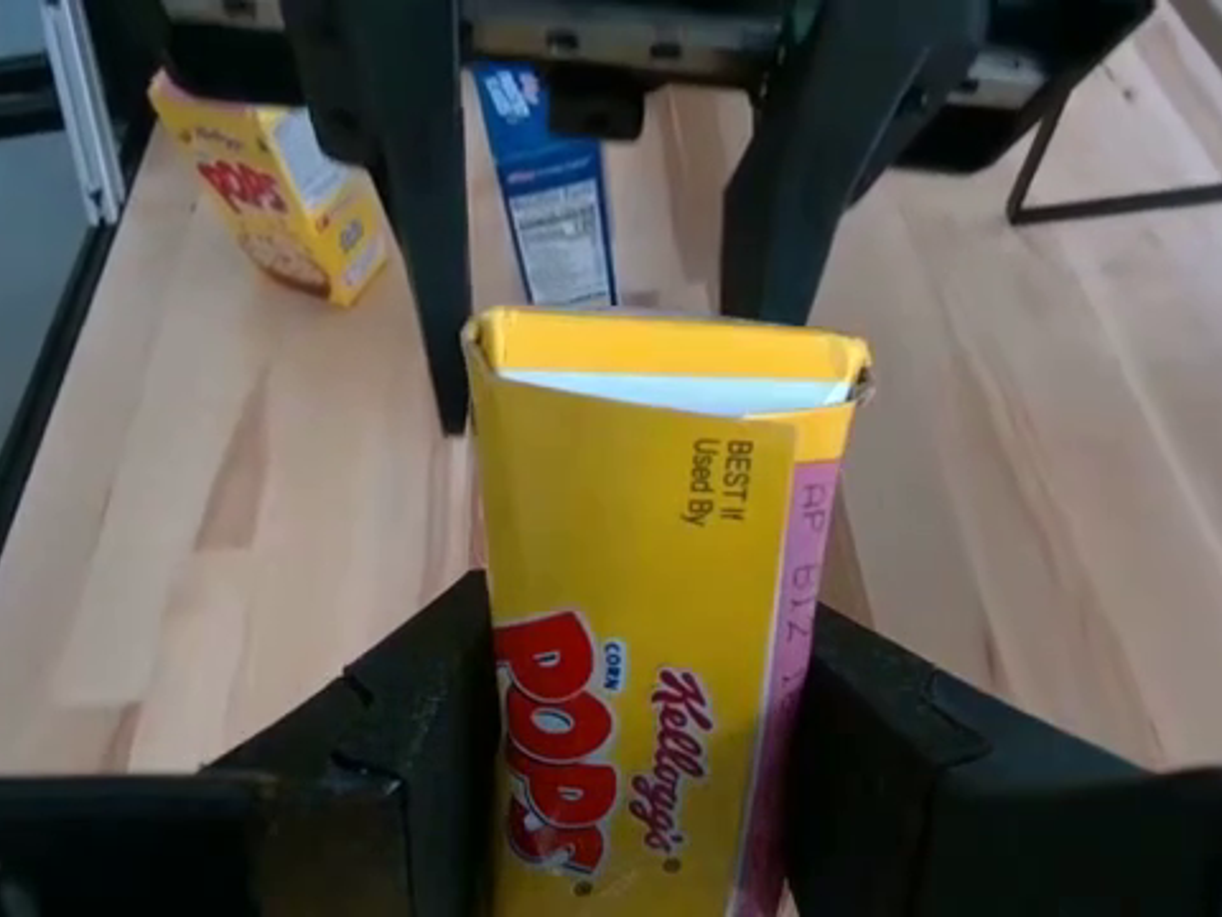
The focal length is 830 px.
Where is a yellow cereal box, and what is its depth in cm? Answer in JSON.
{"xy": [663, 421], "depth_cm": 7.0}
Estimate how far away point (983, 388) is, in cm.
37.7
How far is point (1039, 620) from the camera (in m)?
0.320
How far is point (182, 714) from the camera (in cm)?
35.0
